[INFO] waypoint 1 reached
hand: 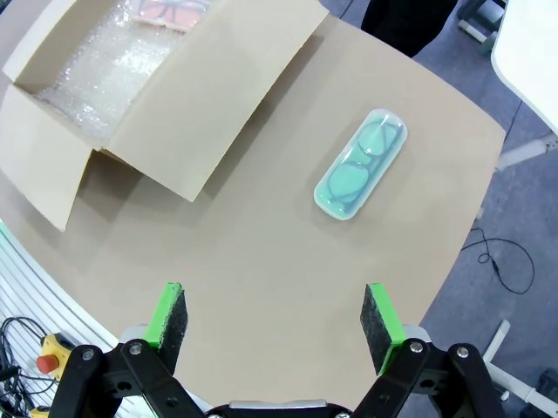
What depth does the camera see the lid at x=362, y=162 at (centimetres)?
39.7 centimetres

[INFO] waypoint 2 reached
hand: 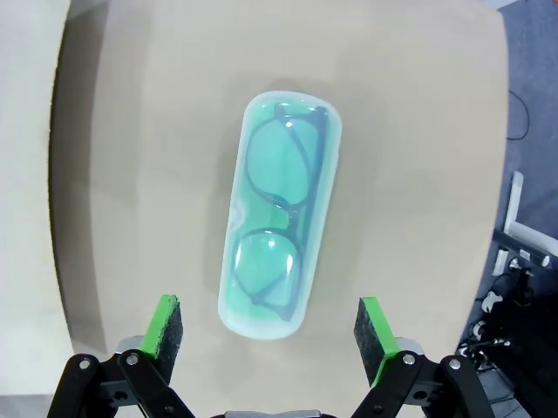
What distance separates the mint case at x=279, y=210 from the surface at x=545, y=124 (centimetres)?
155.6 centimetres

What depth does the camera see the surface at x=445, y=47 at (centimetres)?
21.1 centimetres

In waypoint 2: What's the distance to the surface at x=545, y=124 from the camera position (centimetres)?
105.3 centimetres

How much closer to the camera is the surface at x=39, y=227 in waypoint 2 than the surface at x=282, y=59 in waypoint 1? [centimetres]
20.6 centimetres

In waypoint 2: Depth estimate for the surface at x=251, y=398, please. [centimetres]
28.0 centimetres

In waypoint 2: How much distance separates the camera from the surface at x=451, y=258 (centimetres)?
25.6 centimetres

